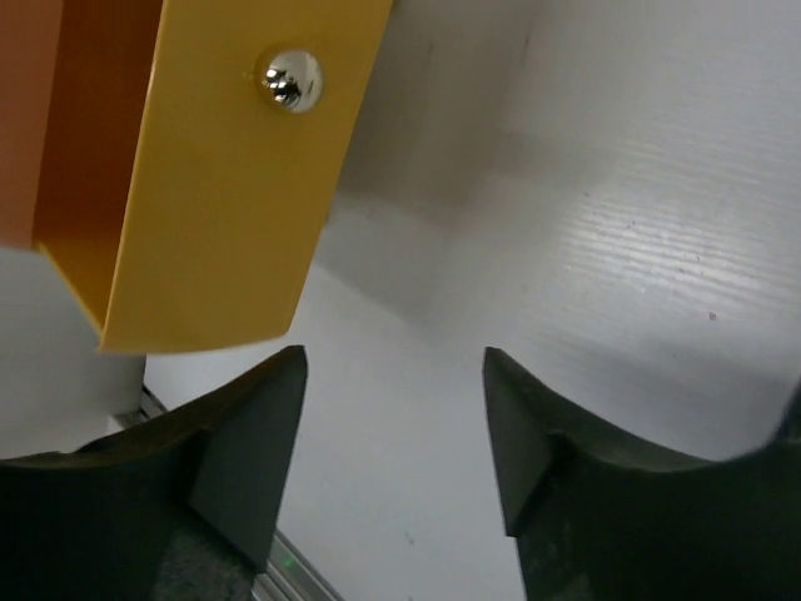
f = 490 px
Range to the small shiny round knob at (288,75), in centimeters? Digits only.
15.2
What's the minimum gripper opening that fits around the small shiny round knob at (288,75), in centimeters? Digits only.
2.3
